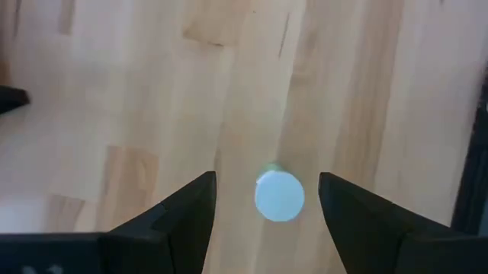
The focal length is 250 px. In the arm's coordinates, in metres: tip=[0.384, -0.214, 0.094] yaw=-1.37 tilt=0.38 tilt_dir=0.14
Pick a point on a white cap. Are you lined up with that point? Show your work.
White cap: at (278, 195)
Spot straight below the gripper: (264, 175)
Error right in the picture: about 0.008 m
Error up in the picture: about -0.011 m
Picture right, in the arm's axes = (cos(yaw), sin(yaw)) = (cos(-1.37), sin(-1.37)) = (0.199, -0.980)
Picture up, in the arm's axes = (-sin(yaw), cos(yaw)) = (0.980, 0.199)
Move = error right * picture right + error up * picture up = 0.008 * (0.199, -0.980) + (-0.011) * (0.980, 0.199) = (-0.009, -0.010) m
New position = tip + move = (0.384, -0.214) + (-0.009, -0.010) = (0.375, -0.224) m
Length of the move = sqrt((-0.009)^2 + (-0.010)^2) = 0.013 m
Lined up (within 0.02 m)? 0.013 < 0.02, so yes
